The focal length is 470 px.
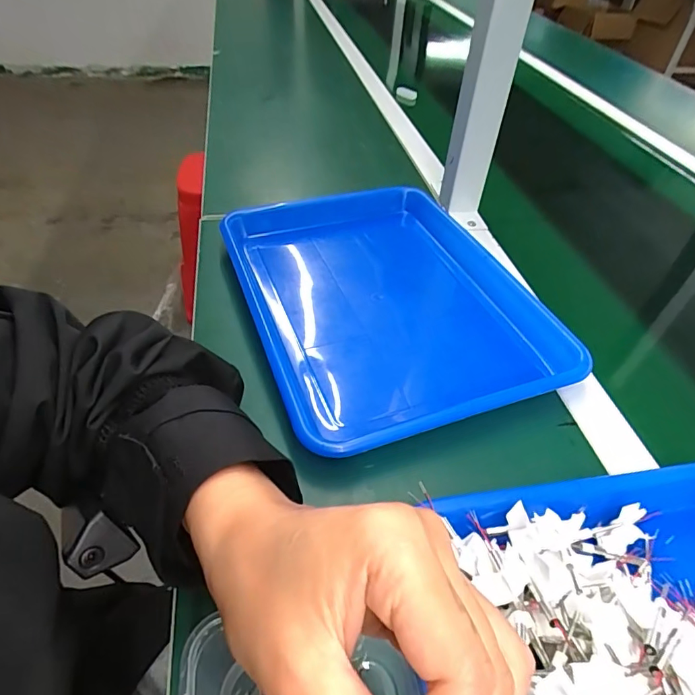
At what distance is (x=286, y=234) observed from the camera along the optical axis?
1.771 feet

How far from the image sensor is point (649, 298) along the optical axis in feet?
2.649

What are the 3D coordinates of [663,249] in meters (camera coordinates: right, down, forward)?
(0.513, -0.159, 0.754)

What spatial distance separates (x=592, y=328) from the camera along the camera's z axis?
85.5 cm

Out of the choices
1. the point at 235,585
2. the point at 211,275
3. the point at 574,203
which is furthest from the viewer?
the point at 574,203

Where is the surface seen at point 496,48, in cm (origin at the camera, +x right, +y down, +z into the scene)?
(15.2, -30.4, 47.9)

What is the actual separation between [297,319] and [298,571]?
0.306m

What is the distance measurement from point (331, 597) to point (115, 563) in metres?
0.174

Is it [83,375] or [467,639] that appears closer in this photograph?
[467,639]

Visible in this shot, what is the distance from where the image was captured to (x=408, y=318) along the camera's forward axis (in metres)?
0.449

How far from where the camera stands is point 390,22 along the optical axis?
2413 millimetres

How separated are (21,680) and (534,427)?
337 mm

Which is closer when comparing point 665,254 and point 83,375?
point 83,375

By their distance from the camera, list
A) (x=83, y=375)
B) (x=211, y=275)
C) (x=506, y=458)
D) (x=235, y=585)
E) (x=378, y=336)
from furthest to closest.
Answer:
(x=211, y=275) > (x=378, y=336) > (x=506, y=458) > (x=83, y=375) > (x=235, y=585)

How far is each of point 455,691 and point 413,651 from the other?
0.043 feet

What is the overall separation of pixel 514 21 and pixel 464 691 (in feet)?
1.821

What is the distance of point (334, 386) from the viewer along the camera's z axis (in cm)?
37.8

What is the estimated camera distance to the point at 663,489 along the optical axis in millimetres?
306

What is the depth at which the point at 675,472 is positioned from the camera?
307mm

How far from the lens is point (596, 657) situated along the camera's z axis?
0.196m

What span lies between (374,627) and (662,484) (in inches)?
9.30

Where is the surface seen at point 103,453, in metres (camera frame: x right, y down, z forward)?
(-0.135, 0.059, 0.260)

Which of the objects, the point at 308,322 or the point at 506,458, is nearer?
the point at 506,458
